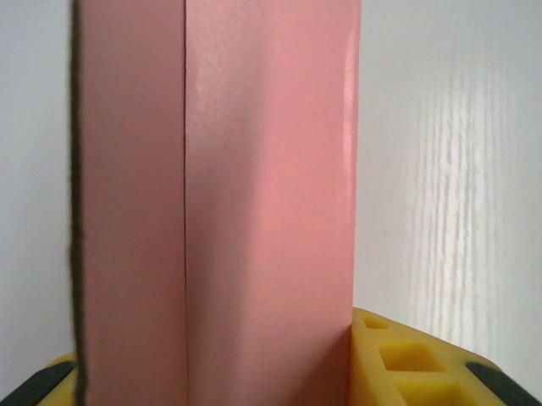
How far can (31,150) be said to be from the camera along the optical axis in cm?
23.6

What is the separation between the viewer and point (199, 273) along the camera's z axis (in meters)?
0.061

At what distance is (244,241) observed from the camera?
0.208 ft

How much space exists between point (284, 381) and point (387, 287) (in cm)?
15.6

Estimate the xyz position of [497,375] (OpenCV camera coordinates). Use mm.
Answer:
(39, 29, 56)

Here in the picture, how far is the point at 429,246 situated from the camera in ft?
0.672

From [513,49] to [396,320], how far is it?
0.189 meters

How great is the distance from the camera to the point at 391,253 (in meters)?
0.207

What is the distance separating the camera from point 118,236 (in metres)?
0.058

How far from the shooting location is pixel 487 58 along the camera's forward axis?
21.4 centimetres

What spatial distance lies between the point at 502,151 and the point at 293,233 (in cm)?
20.4

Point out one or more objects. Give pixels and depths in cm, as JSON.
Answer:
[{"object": "paper box", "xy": [255, 212], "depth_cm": 6.4}]

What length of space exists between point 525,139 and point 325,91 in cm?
20.7

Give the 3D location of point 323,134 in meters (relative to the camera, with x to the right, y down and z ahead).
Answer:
(0.011, -0.014, 0.066)

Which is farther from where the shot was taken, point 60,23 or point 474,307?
point 60,23

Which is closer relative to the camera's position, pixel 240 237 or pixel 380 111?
pixel 240 237

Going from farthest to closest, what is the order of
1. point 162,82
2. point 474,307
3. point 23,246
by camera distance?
point 23,246 > point 474,307 > point 162,82

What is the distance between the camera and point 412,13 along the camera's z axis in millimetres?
222
